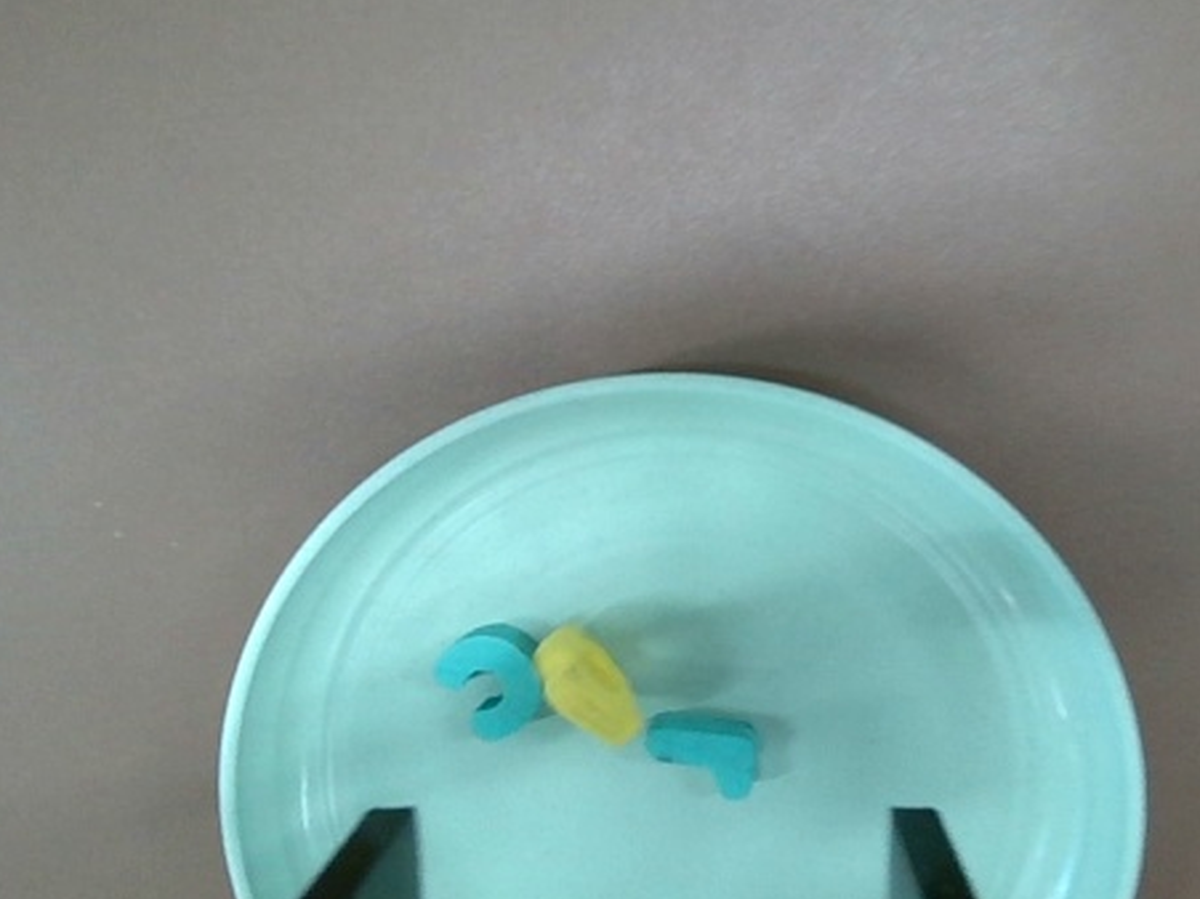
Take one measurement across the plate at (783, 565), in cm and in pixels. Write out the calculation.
True size ≈ 19.2 cm
Edges: (224, 730), (1134, 730)
Apparent size = 1134 − 224 = 910 px
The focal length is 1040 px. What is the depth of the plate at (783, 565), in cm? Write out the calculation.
Distance = focal length × true size ÷ apparent size = 1040 × 19.2 ÷ 910 = 21.9 cm
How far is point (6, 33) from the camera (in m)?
0.216
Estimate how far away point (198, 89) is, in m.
0.218
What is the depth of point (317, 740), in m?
0.230
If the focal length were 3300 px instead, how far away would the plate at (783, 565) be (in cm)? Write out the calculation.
Distance = focal length × true size ÷ apparent size = 3300 × 19.2 ÷ 910 = 69.6 cm
